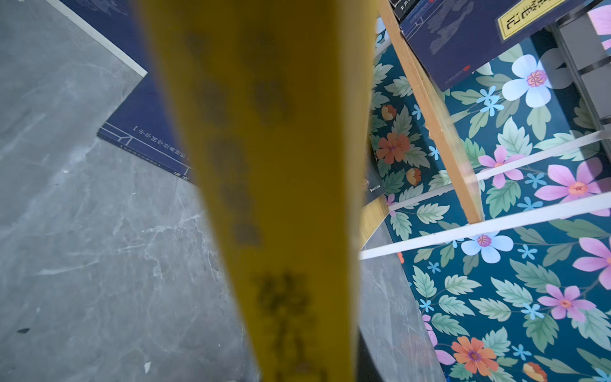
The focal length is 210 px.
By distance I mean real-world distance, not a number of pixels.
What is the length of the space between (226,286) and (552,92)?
0.572 metres

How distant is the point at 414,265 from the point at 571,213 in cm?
40.1

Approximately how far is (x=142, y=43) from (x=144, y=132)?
9.5 cm

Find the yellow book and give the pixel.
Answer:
(264, 165)

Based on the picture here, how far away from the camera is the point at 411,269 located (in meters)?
0.552

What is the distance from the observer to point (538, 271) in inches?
16.42

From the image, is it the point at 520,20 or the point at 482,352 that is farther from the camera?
the point at 482,352

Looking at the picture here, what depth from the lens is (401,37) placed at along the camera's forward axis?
220 mm

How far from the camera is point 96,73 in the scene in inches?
7.57

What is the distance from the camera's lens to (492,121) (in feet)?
1.381

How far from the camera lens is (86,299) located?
5.84 inches

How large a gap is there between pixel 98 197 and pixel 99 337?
0.308 ft

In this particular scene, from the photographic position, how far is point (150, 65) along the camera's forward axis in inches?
8.60

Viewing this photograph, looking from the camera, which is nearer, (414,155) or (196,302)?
(196,302)

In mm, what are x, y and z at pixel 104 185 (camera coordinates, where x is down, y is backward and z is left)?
(1, -173, 174)

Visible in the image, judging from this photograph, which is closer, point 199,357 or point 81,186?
point 81,186

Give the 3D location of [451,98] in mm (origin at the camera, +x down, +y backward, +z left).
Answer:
(-168, -451, -276)

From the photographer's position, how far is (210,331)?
195 mm
